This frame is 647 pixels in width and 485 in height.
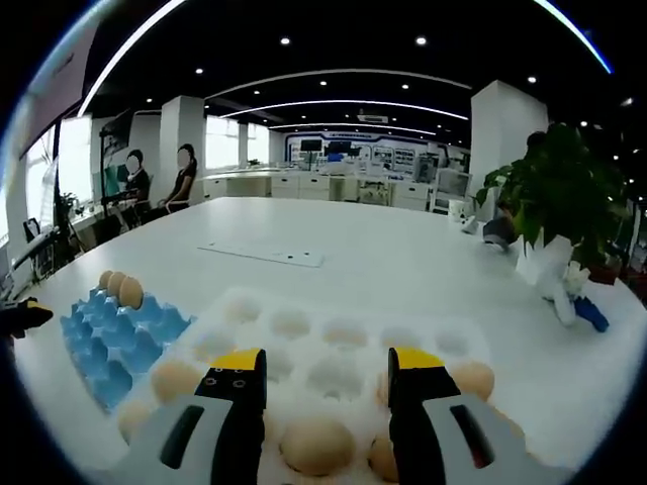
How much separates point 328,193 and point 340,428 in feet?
8.55

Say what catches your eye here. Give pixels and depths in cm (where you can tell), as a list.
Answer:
- potted plant (551, 217)
- white tray (334, 338): 17.8 cm

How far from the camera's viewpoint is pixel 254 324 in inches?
7.40

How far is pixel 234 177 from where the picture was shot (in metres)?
2.97

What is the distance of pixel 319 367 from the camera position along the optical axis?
0.489 ft

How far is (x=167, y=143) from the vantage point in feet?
9.86

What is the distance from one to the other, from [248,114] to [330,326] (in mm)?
6993

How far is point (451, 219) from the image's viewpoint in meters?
0.76

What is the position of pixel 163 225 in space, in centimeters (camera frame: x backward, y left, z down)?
(-59.3, 58.3, -9.0)

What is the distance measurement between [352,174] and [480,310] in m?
2.71

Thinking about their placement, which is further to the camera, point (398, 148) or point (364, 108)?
point (398, 148)

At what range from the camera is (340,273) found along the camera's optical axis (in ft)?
1.16

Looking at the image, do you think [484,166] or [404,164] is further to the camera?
[404,164]

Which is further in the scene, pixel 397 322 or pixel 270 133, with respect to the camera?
pixel 270 133

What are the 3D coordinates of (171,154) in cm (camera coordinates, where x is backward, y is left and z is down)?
(-307.0, 308.3, -192.3)

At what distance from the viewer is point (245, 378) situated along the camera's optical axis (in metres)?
0.07

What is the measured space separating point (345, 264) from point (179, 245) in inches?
15.89

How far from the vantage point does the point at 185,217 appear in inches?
26.83
